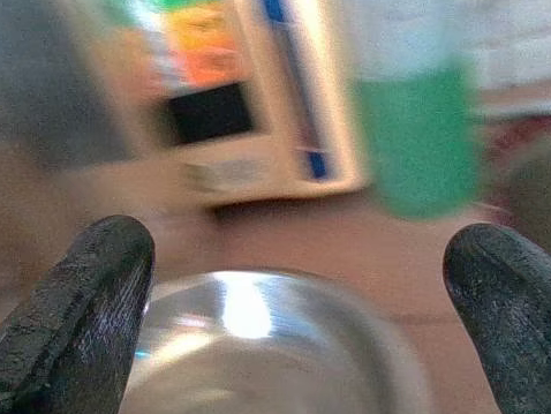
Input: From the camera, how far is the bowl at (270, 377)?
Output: Estimated at 196 mm.
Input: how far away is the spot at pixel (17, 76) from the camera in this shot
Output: Approximately 213 mm.
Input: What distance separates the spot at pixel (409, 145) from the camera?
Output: Depth: 244 mm.
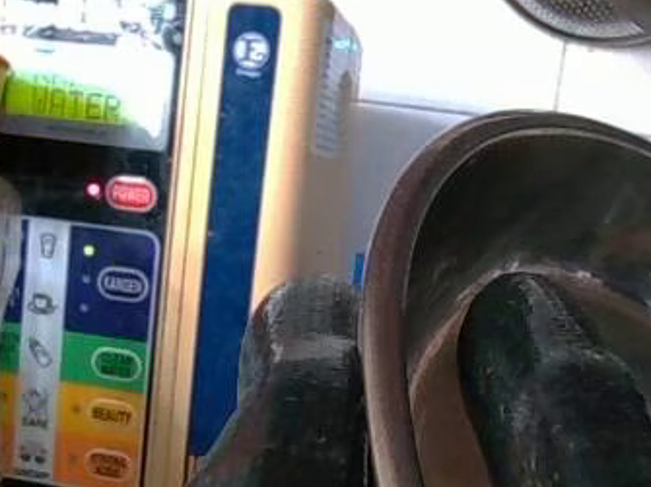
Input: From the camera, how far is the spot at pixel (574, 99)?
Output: Estimated at 460 mm.
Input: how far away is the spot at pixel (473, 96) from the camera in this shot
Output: Approximately 467 mm.
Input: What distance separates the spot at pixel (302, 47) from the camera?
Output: Depth: 285 mm.
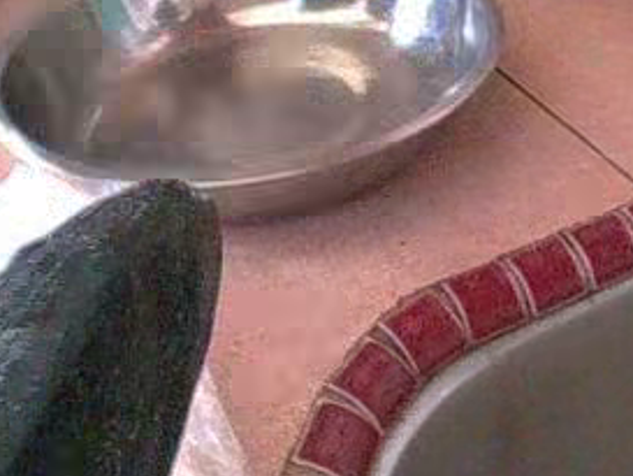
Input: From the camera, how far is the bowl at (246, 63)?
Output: Estimated at 356 mm.
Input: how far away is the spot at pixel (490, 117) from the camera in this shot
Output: Approximately 310 mm.
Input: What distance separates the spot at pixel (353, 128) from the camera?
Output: Depth: 317 mm.
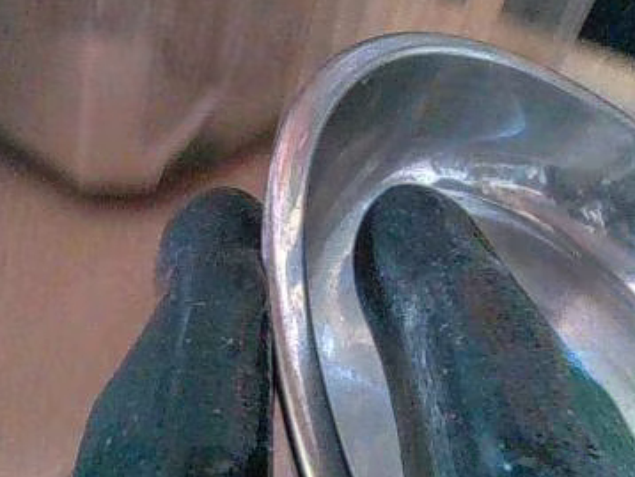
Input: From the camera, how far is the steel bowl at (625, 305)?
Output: Estimated at 200 mm.
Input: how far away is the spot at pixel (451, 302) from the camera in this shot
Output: Approximately 73 mm.
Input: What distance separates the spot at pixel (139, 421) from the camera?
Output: Depth: 61 mm.
